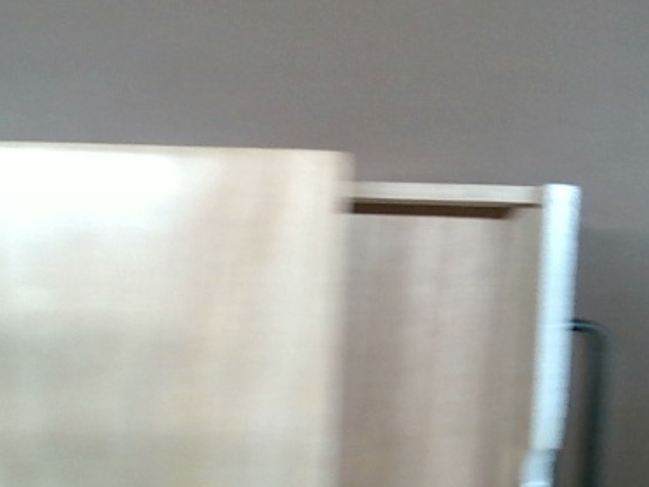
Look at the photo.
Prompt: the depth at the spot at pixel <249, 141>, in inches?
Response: 22.1 in

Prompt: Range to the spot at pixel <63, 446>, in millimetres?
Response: 356 mm

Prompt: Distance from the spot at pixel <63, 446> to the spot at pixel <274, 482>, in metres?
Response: 0.117 m

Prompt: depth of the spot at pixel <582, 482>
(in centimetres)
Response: 52.7 cm

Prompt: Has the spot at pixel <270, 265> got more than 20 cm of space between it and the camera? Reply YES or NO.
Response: YES

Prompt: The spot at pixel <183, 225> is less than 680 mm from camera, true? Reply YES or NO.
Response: YES

